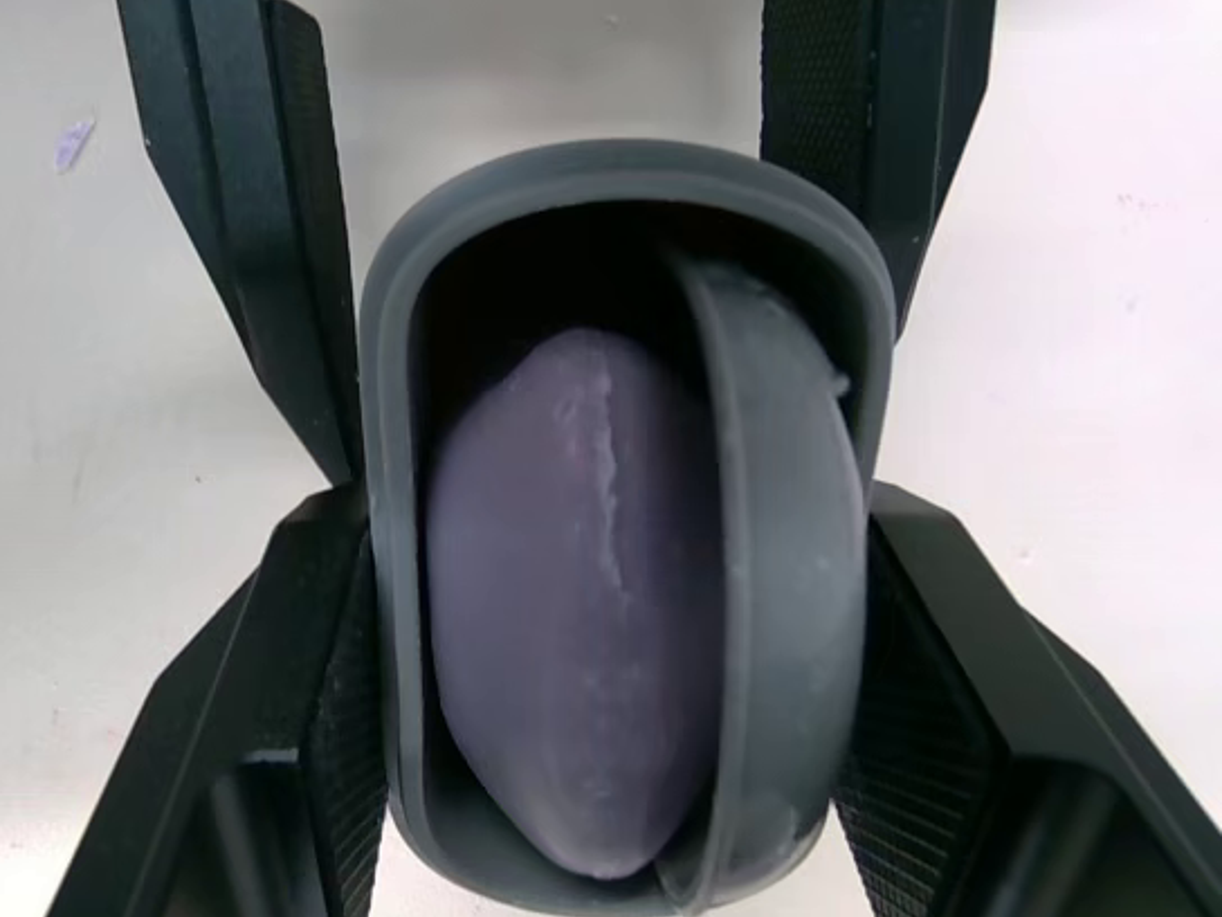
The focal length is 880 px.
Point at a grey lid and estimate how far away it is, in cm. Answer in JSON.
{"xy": [760, 565], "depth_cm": 5.8}
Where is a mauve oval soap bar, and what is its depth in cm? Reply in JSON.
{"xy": [558, 587], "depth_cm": 5.9}
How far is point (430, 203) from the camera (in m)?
0.066
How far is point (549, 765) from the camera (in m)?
0.060
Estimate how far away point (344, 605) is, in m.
0.064
